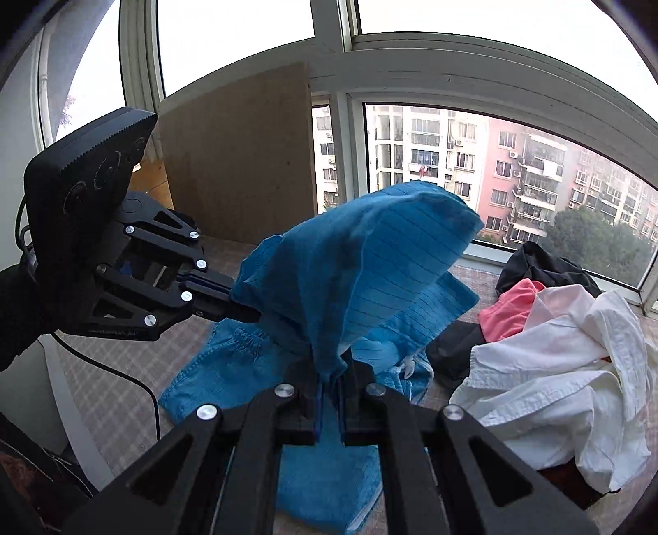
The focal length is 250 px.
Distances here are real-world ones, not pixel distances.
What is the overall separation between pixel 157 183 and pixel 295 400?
37.37 inches

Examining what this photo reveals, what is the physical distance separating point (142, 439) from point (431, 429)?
0.46 metres

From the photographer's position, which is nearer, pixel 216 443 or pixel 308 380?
pixel 216 443

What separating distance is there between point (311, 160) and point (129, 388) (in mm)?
577

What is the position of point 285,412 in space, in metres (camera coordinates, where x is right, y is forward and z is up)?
(-0.014, 0.072, -0.044)

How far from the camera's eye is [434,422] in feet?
0.21

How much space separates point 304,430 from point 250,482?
27mm

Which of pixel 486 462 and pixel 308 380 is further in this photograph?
pixel 308 380

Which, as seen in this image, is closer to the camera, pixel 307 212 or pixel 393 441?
pixel 393 441

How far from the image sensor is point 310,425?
0.219 ft

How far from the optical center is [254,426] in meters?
0.06

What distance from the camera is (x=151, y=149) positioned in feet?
2.14

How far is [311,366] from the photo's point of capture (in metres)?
0.09

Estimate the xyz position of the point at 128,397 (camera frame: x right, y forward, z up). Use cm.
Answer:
(-38.6, 33.1, -23.7)

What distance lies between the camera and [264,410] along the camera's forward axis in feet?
0.22

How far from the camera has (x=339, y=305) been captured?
0.09 m

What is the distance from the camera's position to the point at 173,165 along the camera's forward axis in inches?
23.89

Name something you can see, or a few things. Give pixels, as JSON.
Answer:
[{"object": "white shirt", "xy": [567, 361]}, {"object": "window", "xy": [514, 173]}, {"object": "brown board", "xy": [243, 164]}]
